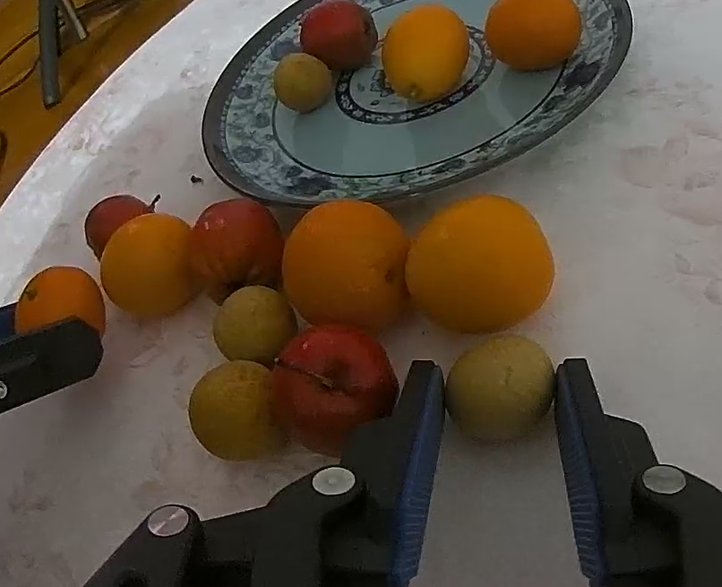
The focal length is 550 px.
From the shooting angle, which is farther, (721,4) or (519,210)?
(721,4)

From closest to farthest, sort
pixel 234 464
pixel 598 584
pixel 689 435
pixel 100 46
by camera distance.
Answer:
pixel 598 584, pixel 689 435, pixel 234 464, pixel 100 46

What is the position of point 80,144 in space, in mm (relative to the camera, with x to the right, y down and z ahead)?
(-177, -82, 300)

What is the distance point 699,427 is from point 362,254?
3.54 inches

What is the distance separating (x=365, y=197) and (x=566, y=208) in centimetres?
6.0

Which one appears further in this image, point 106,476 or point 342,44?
point 342,44

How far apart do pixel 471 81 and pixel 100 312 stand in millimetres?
155

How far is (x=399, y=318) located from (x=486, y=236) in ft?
0.121

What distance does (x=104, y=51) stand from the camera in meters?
0.419

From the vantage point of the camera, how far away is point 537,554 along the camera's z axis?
0.353 feet

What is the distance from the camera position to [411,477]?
0.085 meters

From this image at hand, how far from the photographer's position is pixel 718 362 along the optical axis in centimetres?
11.2

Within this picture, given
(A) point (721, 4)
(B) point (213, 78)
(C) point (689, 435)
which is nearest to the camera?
(C) point (689, 435)

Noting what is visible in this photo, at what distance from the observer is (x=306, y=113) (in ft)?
0.710

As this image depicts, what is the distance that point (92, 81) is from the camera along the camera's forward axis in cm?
38.4

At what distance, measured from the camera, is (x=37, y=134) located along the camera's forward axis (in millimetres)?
374

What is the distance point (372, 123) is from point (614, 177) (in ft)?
0.299

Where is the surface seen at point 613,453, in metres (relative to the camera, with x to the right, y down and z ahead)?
(0.039, 0.027, 0.080)

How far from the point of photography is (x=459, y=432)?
0.425 feet

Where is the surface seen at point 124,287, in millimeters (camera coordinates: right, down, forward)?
(-79, 0, 171)

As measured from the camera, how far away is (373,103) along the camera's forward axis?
0.205 meters

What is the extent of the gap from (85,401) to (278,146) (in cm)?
12.1

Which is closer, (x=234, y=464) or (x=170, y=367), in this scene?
(x=234, y=464)
